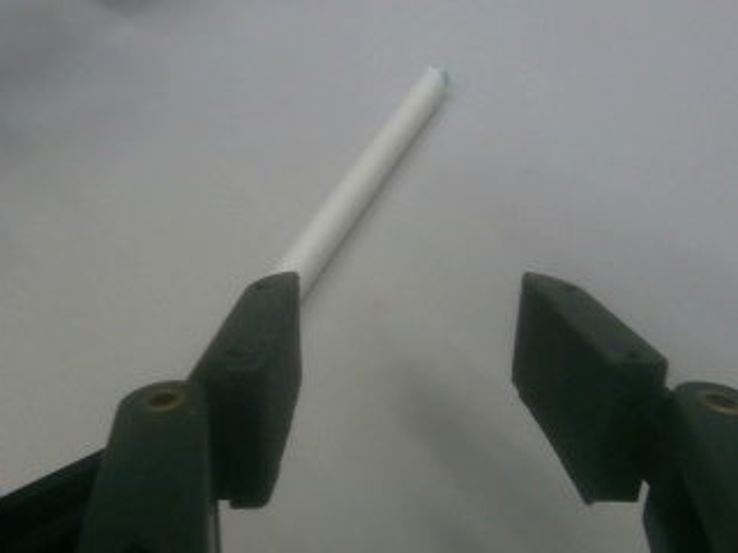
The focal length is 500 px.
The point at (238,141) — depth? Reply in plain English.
The depth at the point at (238,141) is 196 mm.
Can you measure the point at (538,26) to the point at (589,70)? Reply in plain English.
The direct distance between the point at (538,26) and the point at (589,70) works out to 35 mm.
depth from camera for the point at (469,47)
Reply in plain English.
The distance between the camera and the point at (469,47) comes out to 217 mm.
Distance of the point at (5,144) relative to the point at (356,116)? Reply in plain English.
As the crow flies, the point at (356,116) to the point at (5,144) is 146 mm.
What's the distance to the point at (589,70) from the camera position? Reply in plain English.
The point at (589,70) has a depth from the camera of 204 mm.
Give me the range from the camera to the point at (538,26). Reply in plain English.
From the lens, the point at (538,26) is about 221 mm away.
